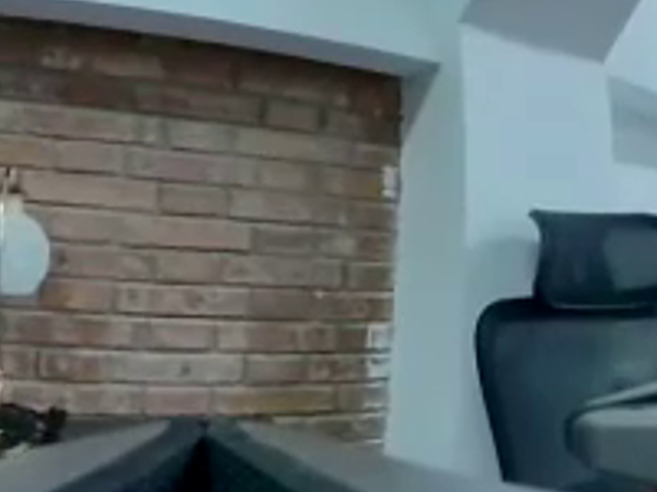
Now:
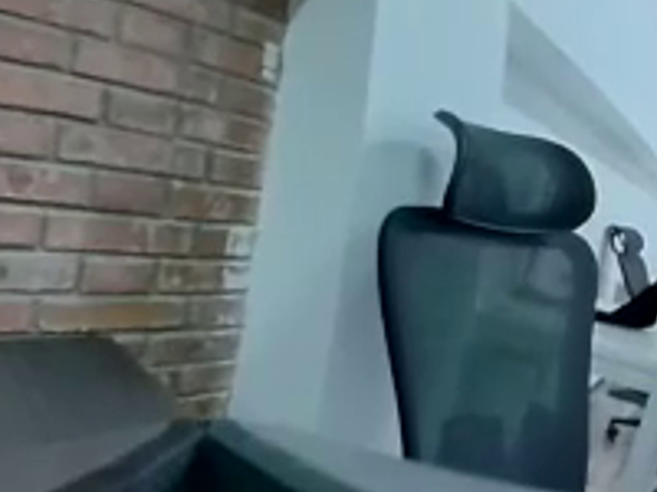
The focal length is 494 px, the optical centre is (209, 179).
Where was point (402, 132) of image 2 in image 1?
[505, 230]
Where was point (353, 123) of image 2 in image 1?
[456, 229]
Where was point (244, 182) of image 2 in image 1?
[378, 285]
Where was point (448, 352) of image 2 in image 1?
[552, 425]
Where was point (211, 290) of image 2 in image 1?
[356, 379]
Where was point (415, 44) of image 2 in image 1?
[508, 152]
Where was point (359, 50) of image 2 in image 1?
[455, 169]
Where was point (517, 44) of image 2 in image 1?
[638, 108]
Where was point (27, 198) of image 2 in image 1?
[202, 314]
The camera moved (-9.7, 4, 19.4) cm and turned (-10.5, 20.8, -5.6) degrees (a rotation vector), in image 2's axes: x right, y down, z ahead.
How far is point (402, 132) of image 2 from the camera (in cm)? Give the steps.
In image 1: (505, 230)
Lens distortion: too large to triangulate
Estimated depth ≈ 71.3 cm
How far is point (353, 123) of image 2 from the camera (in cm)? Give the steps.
In image 1: (456, 229)
Lens distortion: too large to triangulate
Estimated depth ≈ 68.5 cm
